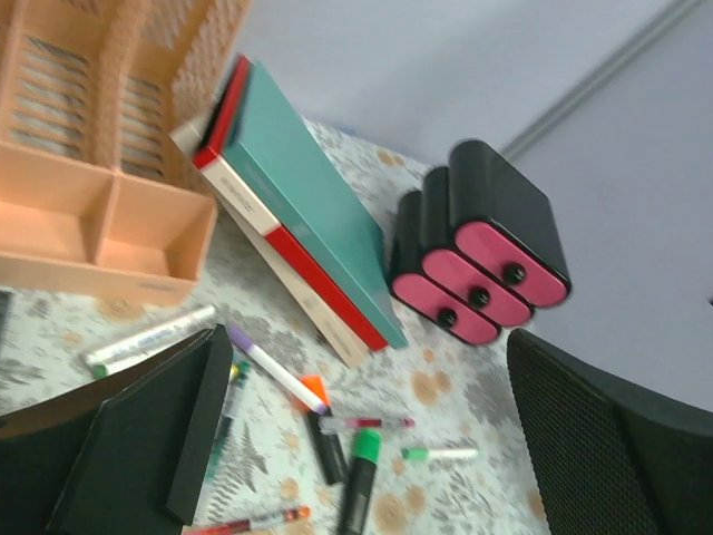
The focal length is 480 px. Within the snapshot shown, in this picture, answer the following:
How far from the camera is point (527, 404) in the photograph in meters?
0.126

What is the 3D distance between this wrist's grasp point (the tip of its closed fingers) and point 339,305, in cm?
36.9

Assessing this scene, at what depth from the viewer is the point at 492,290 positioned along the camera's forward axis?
624 millimetres

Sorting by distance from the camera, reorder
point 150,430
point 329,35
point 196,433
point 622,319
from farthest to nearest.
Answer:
1. point 622,319
2. point 329,35
3. point 196,433
4. point 150,430

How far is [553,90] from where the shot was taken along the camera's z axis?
92.1cm

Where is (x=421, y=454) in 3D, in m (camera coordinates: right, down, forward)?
(0.073, 0.209, 0.530)

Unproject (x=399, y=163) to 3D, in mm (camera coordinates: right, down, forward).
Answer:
(81, -195, 898)

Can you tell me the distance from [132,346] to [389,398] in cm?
28.9

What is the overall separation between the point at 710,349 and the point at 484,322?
0.402 m

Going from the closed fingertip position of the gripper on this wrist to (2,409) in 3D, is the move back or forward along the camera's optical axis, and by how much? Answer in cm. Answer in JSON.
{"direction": "forward", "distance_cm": 18.1}

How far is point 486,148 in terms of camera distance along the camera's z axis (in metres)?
0.678

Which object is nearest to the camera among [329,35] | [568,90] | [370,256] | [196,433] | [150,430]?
[150,430]

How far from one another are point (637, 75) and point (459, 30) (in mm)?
387

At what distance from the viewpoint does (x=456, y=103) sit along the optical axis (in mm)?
868

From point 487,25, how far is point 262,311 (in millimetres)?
566

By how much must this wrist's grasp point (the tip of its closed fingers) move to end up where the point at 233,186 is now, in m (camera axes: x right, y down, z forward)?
(-0.107, -0.089, 0.261)

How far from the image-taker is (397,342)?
22.09 inches

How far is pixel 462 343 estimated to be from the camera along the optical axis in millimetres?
712

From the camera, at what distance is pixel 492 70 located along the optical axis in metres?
0.824

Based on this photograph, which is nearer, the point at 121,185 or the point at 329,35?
the point at 121,185

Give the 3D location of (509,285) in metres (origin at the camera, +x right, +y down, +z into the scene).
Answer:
(0.193, 0.023, 0.595)

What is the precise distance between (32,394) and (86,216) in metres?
0.149

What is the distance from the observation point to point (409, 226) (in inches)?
27.57

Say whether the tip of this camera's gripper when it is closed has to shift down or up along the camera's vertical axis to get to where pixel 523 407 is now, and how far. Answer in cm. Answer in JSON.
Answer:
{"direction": "down", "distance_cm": 1.8}

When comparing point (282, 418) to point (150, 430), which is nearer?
point (150, 430)

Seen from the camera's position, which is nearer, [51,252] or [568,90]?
[51,252]

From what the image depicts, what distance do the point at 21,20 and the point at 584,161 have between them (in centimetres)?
89.5
